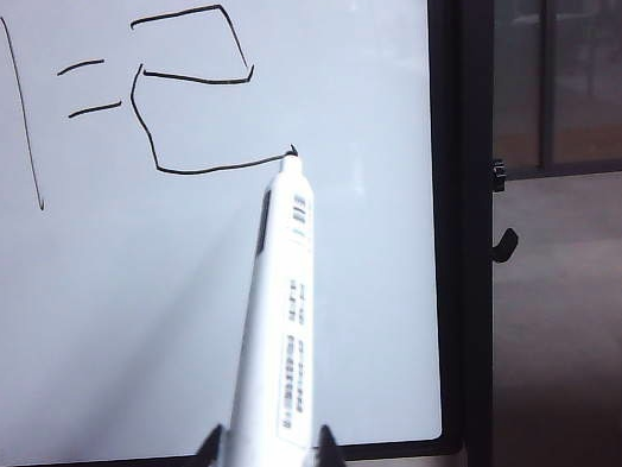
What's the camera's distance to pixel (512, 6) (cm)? 265.6 cm.
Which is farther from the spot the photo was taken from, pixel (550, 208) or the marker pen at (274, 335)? Pixel (550, 208).
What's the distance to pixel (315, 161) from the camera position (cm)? 37.4 cm.
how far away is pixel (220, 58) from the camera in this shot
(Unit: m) 0.350 m.
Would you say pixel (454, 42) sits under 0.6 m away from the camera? Yes.
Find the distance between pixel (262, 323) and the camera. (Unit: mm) 113 mm.
